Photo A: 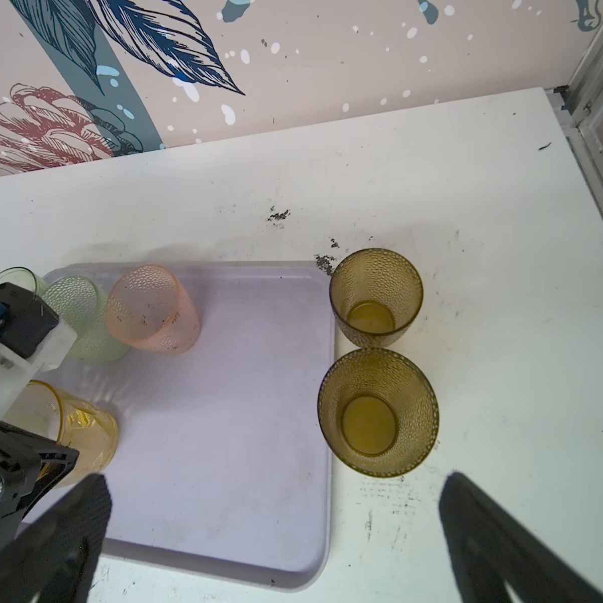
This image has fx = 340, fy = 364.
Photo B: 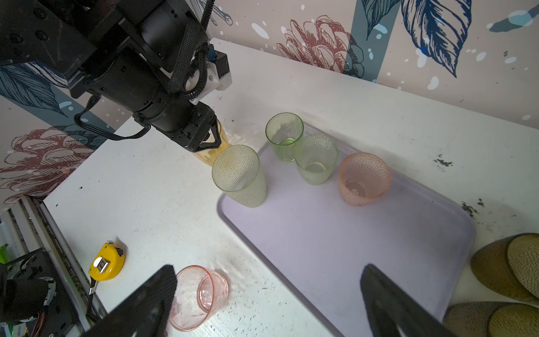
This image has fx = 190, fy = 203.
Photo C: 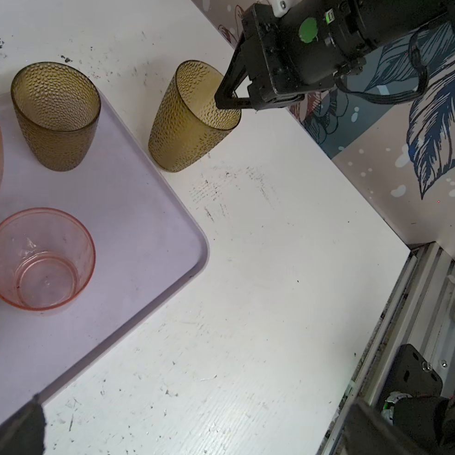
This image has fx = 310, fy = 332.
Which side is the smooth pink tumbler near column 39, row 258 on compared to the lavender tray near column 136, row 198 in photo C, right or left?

Left.

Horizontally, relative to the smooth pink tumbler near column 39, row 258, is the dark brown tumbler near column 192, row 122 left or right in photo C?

Right.

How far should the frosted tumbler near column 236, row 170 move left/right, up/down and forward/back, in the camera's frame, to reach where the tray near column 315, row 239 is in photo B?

134 millimeters to the right, 116 millimeters down and 33 millimeters forward.

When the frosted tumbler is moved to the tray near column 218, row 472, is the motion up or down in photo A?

Down.

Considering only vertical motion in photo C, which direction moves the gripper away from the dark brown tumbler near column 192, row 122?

Down.

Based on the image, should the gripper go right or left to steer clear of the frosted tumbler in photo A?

Right.

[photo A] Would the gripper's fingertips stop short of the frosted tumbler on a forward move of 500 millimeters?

No.

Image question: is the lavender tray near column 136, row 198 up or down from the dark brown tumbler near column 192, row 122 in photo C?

Down.

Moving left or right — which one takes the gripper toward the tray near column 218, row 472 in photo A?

Left.

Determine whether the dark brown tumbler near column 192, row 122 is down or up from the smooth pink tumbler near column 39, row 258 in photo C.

Up.

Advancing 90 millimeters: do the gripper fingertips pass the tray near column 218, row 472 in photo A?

No.

